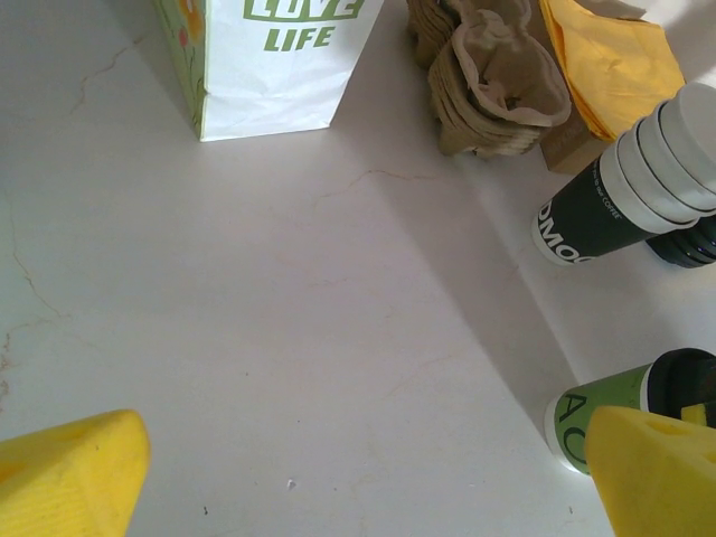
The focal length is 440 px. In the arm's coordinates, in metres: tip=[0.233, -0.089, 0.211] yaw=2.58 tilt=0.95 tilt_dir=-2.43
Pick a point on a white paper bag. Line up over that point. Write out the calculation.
White paper bag: at (264, 66)
Spot straight below the gripper: (239, 460)
Gap right in the picture ≈ -0.021 m (measured in the arm's xy plane; from this camera angle, the point appears right of the landing spot)
Gap up in the picture ≈ 0.228 m
Picture right, in the arm's axes = (cos(yaw), sin(yaw)) = (cos(2.58), sin(2.58)) = (-0.846, 0.533)
Picture up, in the arm's axes = (-sin(yaw), cos(yaw)) = (-0.533, -0.846)
Move = gap right × picture right + gap up × picture up = -0.021 × (-0.846, 0.533) + 0.228 × (-0.533, -0.846) = (-0.104, -0.204) m
New position = tip + move = (0.233, -0.089) + (-0.104, -0.204) = (0.129, -0.293) m
Length of the move = √((-0.104)² + (-0.204)²) = 0.229 m
Lined up before moving (within 0.02 m)? 0.229 ≥ 0.02, so no
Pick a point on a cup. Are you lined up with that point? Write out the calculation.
Cup: at (595, 217)
Spot straight below the gripper: (239, 460)
Gap right in the picture ≈ 0.250 m
Gap up in the picture ≈ 0.177 m
Picture right, in the arm's axes = (cos(yaw), sin(yaw)) = (cos(2.58), sin(2.58)) = (-0.846, 0.533)
Picture up, in the arm's axes = (-sin(yaw), cos(yaw)) = (-0.533, -0.846)
Move = gap right × picture right + gap up × picture up = 0.250 × (-0.846, 0.533) + 0.177 × (-0.533, -0.846) = (-0.306, -0.016) m
New position = tip + move = (0.233, -0.089) + (-0.306, -0.016) = (-0.073, -0.105) m
Length of the move = √((-0.306)² + (-0.016)²) = 0.306 m
Lined up (within 0.02 m)? 0.306 ≥ 0.02, so no
